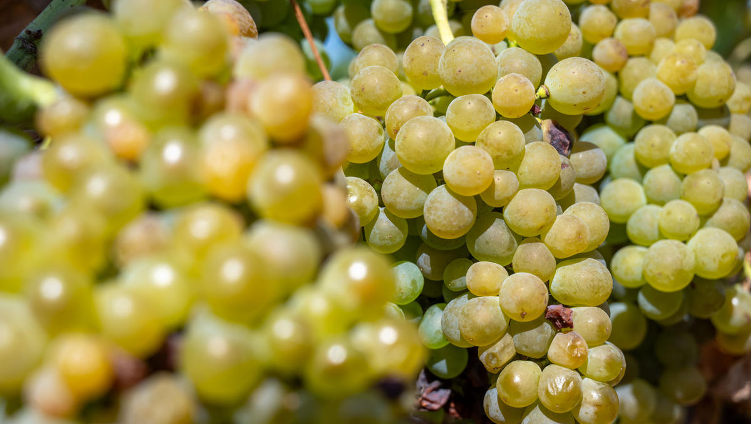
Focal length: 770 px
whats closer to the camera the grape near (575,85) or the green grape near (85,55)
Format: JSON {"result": "green grape"}
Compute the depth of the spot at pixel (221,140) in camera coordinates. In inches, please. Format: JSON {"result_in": 5.0}
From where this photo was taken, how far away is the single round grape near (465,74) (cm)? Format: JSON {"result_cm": 18.7}
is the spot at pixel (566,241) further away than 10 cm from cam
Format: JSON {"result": true}
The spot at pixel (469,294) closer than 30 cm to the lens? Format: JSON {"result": true}
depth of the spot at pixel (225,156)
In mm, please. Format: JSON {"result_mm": 127}
